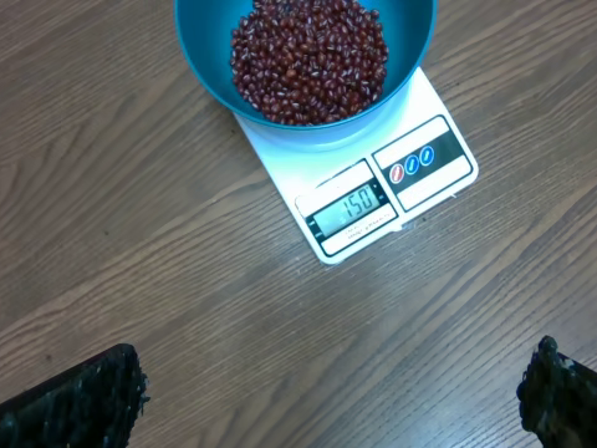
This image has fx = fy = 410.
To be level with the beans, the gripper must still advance 0.246 m.
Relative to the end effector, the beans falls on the left.
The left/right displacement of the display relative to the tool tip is 0.008 m right.
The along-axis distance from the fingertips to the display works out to 0.235 m.
